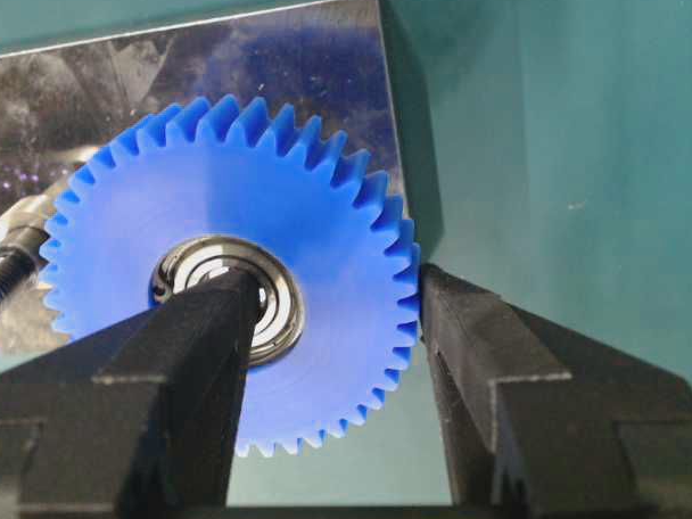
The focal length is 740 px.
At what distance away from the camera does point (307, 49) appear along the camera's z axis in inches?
8.20

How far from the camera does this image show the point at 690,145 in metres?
0.23

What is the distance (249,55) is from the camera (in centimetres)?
21.0

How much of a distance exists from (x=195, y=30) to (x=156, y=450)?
0.15 meters

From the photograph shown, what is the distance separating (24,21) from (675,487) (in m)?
0.22

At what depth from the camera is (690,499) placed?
0.257 feet

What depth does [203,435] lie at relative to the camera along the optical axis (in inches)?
4.60

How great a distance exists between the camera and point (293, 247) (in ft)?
0.46

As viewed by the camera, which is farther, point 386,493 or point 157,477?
point 386,493

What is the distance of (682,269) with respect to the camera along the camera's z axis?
0.817 feet

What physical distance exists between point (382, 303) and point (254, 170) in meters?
0.04

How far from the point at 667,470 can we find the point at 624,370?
1.7 cm

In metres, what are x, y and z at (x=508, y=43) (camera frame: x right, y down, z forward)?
(0.048, -0.064, 0.221)

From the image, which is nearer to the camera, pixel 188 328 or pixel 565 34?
pixel 188 328

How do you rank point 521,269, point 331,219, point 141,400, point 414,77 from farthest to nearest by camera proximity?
point 521,269 → point 414,77 → point 331,219 → point 141,400

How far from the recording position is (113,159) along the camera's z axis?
0.14m

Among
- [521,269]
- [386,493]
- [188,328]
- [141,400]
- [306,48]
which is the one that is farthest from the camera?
[386,493]

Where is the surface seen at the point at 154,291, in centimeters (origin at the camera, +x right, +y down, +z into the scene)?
(-3.8, 0.6, 14.7)

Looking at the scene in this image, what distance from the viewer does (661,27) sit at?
0.705 ft

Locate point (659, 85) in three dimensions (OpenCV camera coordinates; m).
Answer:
(0.094, -0.052, 0.222)

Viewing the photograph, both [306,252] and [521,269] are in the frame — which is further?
[521,269]

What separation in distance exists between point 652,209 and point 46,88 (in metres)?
0.19
